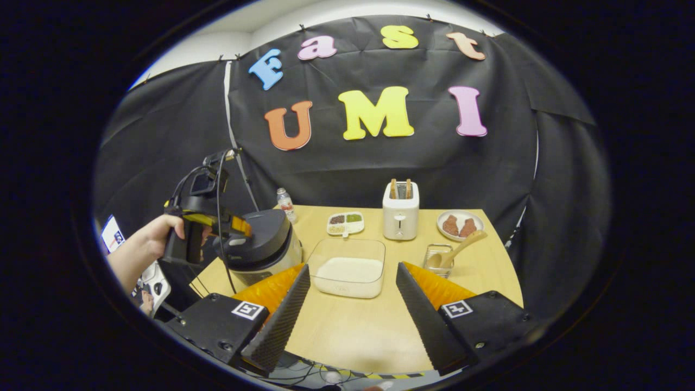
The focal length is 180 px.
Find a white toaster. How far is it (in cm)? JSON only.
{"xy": [402, 208], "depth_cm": 55.8}
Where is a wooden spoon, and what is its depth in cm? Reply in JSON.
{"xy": [440, 259], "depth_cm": 39.1}
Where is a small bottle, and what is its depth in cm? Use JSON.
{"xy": [283, 196], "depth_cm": 77.4}
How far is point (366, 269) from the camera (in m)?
0.52
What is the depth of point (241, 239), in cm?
39.8
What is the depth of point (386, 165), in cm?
87.2
